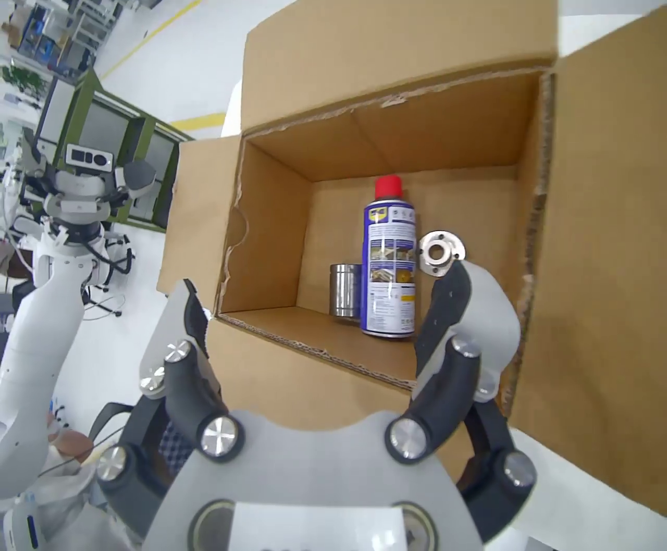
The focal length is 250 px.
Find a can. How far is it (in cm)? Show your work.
Location: (390, 260)
Opposite edges: (386, 338), (391, 175)
Span in pixels = √((391 - 386)² + (338 - 175)²) = 163 px
Real span ≈ 19.6 cm
Depth = focal length × real span / span in pixels = 250 × 19.6 / 163 = 30.1 cm
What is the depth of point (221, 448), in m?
0.053
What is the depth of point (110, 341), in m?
2.147
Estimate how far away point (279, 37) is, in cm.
24.7
